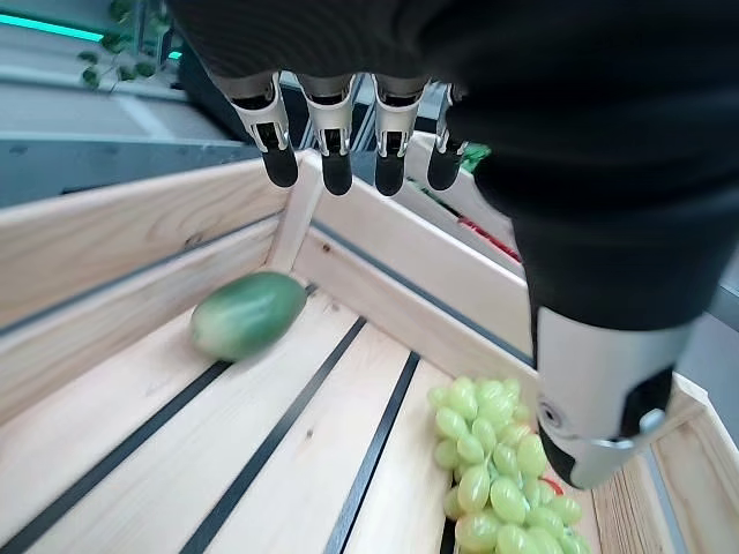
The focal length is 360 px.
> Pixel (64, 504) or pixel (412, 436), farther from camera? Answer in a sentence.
Pixel (412, 436) is more distant.
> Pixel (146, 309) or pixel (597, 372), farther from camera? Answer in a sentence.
Pixel (146, 309) is more distant.
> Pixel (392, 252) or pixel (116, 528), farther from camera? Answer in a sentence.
Pixel (392, 252) is more distant.
